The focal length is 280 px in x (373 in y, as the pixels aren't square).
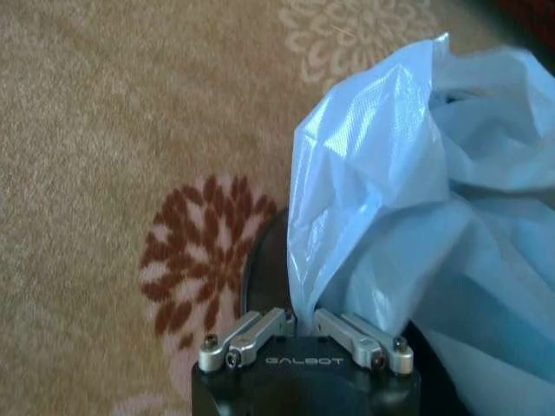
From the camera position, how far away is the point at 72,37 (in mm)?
389

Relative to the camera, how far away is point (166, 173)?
0.394 metres

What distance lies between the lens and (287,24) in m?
0.533

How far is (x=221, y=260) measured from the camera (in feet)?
1.287

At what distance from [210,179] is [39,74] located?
23.8cm

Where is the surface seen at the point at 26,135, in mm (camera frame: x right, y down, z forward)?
(-314, -70, 344)

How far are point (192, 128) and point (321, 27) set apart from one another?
1.025 feet

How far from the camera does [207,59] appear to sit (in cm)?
45.8

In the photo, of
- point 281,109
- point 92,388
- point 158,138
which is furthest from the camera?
point 281,109

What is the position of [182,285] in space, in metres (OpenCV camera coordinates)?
(-0.130, 0.072, 0.367)

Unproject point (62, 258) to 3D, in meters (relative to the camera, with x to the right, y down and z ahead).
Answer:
(-0.257, 0.042, 0.328)

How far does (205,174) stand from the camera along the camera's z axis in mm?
414

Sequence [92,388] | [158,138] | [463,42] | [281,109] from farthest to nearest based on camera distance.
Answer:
1. [463,42]
2. [281,109]
3. [158,138]
4. [92,388]

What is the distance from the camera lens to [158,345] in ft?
1.115

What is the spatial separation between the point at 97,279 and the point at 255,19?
0.404 m

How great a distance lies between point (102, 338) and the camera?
323mm

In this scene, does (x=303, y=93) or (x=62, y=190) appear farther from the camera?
(x=303, y=93)

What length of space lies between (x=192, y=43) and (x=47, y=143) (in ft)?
0.753

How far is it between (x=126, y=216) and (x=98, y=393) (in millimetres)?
156

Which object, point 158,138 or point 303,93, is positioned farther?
point 303,93

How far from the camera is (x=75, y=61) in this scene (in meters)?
0.383

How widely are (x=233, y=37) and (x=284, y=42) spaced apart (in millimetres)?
94
